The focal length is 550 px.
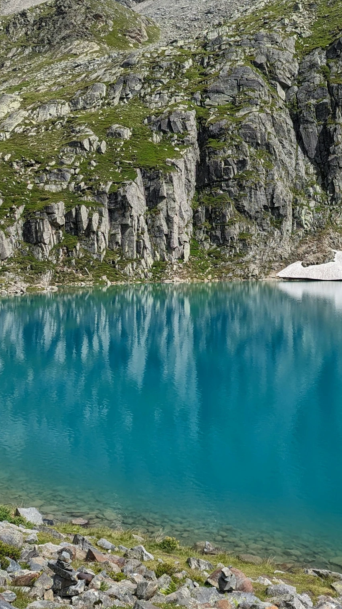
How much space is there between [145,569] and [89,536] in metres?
5.02

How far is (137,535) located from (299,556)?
6.74 m

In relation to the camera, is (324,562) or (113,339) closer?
(324,562)

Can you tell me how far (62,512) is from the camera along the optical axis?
2724 cm

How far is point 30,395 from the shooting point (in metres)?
49.2

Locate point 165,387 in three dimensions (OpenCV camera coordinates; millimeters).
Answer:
(-396, 7365, 50328)

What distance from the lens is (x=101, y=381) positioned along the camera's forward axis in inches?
2088

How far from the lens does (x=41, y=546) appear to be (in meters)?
19.5

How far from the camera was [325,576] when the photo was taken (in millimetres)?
20941

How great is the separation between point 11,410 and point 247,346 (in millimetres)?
30184

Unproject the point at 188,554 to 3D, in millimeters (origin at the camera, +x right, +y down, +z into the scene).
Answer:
(735, 9671, 22563)

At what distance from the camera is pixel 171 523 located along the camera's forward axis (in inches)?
1023

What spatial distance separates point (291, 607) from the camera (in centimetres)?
1669

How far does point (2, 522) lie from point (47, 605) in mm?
7773

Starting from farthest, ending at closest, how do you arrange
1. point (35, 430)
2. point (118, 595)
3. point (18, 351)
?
point (18, 351), point (35, 430), point (118, 595)

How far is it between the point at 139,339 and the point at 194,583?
2166 inches

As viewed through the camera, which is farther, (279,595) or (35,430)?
(35,430)

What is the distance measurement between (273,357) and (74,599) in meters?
46.6

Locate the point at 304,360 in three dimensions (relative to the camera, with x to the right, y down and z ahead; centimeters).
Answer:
(1398, 591, 5734)

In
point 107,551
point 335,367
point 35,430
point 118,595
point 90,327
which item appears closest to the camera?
point 118,595

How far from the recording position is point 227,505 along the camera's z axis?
1078 inches

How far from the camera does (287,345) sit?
215ft
